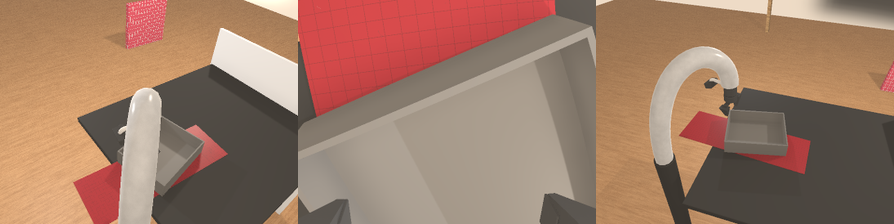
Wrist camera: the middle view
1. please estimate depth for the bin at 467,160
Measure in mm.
303 mm.
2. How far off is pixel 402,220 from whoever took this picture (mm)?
323 mm.
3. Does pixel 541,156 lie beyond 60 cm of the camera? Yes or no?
No.
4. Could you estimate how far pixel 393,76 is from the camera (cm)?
27.3 cm.
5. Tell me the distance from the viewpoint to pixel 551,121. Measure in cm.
29.5 cm.
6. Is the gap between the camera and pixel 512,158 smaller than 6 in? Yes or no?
No.
